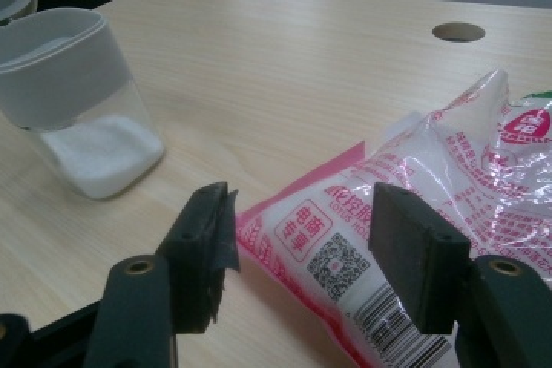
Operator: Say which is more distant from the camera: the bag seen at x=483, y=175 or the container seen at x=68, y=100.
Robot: container
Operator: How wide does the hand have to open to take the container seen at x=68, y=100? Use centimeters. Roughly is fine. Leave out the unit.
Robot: 7
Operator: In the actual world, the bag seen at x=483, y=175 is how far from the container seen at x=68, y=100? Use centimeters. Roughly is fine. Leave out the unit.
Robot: 22
